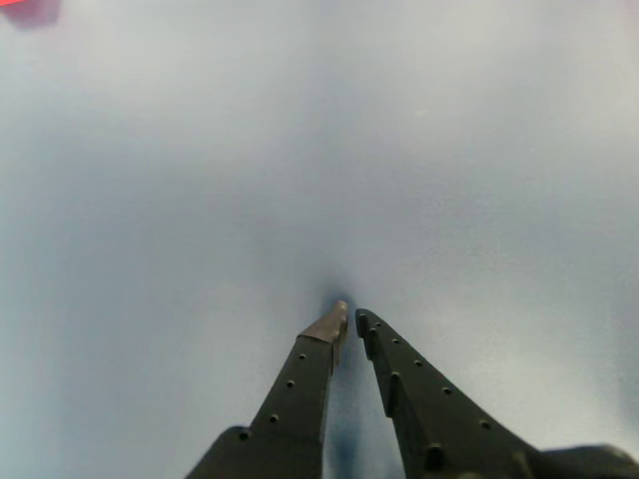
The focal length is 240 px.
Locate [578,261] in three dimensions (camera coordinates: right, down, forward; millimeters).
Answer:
(123, 10, 112)

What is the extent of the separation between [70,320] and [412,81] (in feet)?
0.679

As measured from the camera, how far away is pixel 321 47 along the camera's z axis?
13.0 centimetres

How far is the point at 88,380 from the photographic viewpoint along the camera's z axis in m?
0.114

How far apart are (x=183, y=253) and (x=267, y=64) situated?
0.353ft

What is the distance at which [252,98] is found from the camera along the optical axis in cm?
12.8

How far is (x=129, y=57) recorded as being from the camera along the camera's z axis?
0.133 metres

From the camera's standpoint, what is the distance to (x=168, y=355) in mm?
114

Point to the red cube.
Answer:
[6,1]

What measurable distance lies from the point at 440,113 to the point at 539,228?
0.236 ft

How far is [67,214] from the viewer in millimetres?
124

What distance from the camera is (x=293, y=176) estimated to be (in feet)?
0.399

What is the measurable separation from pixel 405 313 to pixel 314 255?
1.95 inches

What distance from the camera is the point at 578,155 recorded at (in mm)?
117

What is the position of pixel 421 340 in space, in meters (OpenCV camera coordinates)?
(0.049, 0.046, 0.110)
